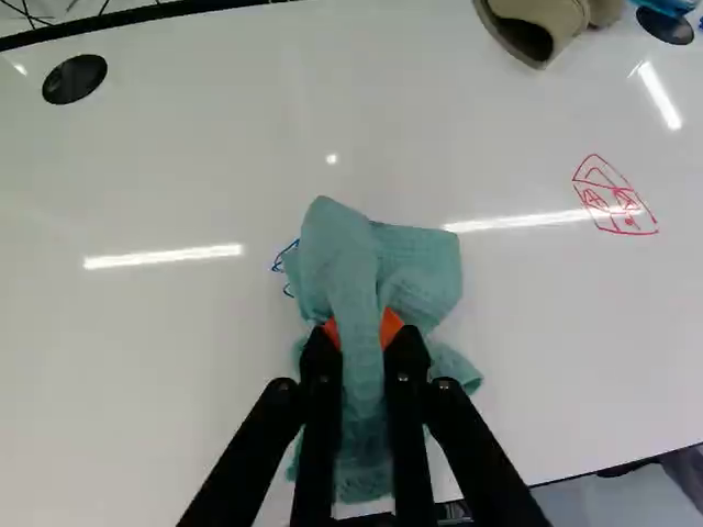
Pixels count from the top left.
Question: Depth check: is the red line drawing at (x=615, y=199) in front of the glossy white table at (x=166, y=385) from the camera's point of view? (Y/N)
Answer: N

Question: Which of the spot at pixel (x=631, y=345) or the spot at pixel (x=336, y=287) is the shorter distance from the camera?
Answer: The spot at pixel (x=336, y=287) is closer.

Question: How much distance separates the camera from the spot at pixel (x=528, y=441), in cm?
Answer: It's roughly 20.7cm from the lens.

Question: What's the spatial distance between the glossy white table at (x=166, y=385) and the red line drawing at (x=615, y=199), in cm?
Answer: About 46.5cm.

